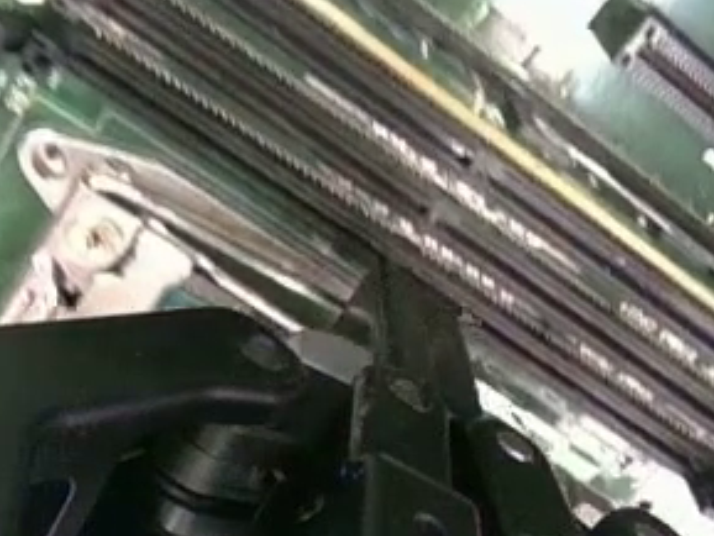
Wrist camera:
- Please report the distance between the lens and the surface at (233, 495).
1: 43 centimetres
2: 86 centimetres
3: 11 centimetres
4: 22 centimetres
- 3
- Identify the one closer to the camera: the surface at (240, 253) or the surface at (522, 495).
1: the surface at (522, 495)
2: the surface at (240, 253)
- 1
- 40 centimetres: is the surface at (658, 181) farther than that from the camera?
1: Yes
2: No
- 2
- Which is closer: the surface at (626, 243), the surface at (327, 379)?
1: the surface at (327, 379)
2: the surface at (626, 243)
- 1
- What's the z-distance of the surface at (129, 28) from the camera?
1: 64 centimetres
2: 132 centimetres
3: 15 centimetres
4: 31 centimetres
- 3
